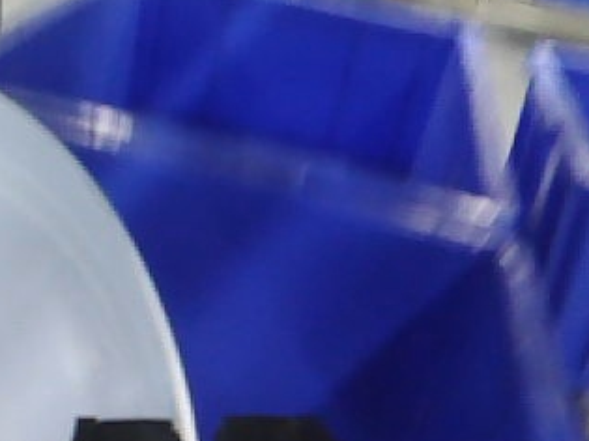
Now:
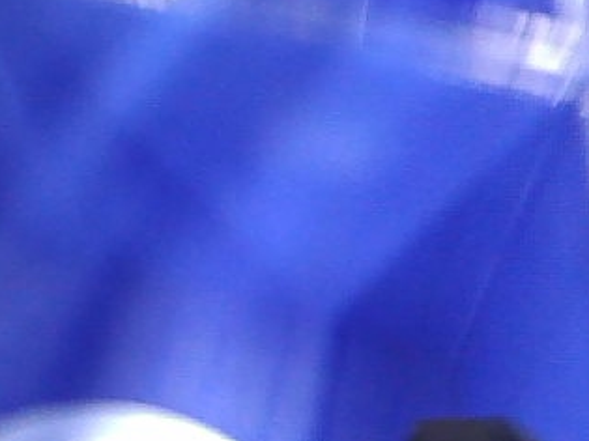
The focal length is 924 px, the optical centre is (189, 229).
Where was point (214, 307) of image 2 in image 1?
hidden
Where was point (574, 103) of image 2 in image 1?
[494, 252]
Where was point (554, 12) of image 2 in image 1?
[479, 167]
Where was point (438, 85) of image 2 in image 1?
[373, 230]
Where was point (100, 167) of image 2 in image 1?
hidden
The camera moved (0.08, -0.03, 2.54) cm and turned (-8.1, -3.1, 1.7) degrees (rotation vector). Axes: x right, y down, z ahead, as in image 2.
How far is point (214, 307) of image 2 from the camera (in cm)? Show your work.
In image 1: hidden, so can't triangulate
Depth by eye ≈ 51.3 cm
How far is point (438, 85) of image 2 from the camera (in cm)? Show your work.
In image 1: (373, 230)
Lens distortion: small
Corrected for the turn = (373, 230) rotated by (8.1, 3.1, -1.7) degrees = (426, 91)
Disparity in x = 426 − 438 = -12 px
Pixels from centre = 426 − 189 = 237 px
Depth = (focal length × move right − pixels from centre × move ahead) / disparity = (924 × 0.08 − 237 × 2.54) / (-12) = (73.92 − 601.98) / (-12) = -528.06 / (-12) = 44.0 cm
